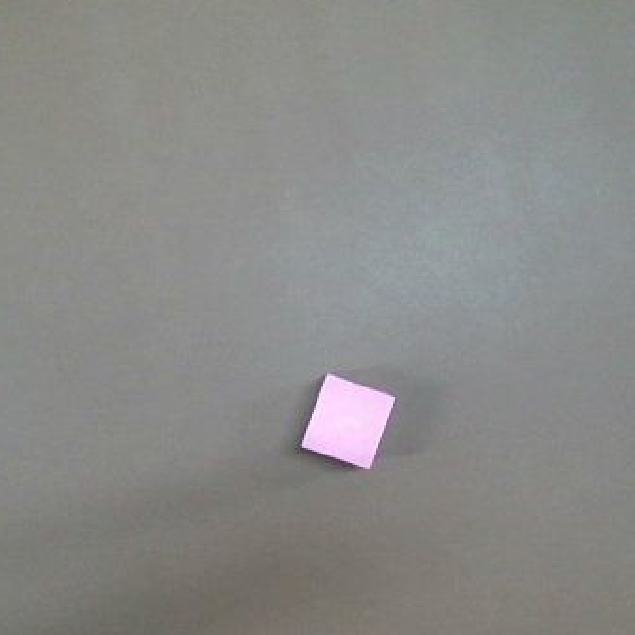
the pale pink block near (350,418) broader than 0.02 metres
Yes.
